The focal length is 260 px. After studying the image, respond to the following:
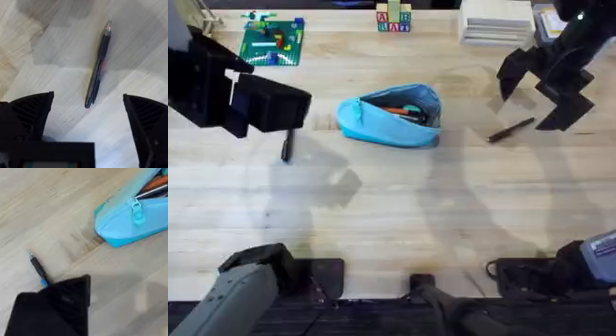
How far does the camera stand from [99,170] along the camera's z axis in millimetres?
487

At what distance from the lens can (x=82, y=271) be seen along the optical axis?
17.96 inches

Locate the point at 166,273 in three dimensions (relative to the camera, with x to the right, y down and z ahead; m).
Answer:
(0.143, 0.037, 0.455)

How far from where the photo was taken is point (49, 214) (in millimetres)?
474

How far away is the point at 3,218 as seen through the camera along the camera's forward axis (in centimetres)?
47.4

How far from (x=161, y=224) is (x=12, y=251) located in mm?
255

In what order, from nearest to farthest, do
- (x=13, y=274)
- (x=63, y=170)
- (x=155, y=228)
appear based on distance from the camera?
(x=155, y=228), (x=13, y=274), (x=63, y=170)

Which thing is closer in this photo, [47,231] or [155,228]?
[155,228]

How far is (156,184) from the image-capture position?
447mm

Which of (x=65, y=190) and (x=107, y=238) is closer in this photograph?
(x=107, y=238)

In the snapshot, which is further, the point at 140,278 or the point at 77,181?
the point at 77,181

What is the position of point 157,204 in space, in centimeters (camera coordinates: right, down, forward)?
(10.6, -6.8, 38.1)

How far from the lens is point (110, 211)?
1.316ft

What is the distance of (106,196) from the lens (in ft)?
1.571

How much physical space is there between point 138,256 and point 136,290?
6.0cm

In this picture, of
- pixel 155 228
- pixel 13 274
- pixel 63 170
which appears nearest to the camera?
pixel 155 228

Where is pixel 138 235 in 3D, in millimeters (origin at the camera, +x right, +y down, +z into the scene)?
(90, -27, 435)

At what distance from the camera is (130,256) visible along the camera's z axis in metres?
0.460

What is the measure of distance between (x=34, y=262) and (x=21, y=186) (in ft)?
0.460

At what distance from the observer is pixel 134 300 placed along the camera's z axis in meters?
0.447

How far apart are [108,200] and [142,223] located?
0.237 ft

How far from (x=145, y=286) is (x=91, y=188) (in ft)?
0.652

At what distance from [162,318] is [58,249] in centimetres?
21.3
